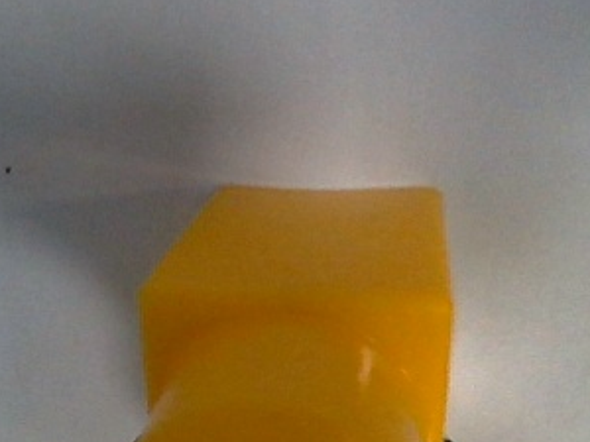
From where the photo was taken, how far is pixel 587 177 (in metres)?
0.107

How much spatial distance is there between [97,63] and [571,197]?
0.067 m

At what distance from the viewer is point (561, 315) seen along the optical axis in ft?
0.371

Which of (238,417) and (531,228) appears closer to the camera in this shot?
(238,417)

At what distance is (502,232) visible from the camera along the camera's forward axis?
111 mm

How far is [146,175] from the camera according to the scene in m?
0.116

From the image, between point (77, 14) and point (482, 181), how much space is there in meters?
0.060

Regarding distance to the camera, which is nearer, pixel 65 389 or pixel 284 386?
pixel 284 386

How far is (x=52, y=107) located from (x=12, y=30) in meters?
0.012

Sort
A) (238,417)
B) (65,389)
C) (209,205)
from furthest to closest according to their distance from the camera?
(65,389), (209,205), (238,417)

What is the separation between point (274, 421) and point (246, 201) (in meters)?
0.046

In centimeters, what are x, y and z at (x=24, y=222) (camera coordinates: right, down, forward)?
(-4.3, 0.0, 12.1)

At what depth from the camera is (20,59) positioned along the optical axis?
0.113 m

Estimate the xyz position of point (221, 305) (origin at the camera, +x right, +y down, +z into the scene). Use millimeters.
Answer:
(-7, 8, 78)

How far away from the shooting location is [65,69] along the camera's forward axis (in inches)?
4.45

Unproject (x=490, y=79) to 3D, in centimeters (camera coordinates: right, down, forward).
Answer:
(2.5, -1.8, 10.5)

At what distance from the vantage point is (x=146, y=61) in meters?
0.111

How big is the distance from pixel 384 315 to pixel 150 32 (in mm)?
56

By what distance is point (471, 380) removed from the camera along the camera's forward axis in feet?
0.386

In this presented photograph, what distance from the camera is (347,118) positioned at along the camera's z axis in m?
0.109

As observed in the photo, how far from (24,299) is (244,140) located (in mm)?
46

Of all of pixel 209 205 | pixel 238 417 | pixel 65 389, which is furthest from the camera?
pixel 65 389
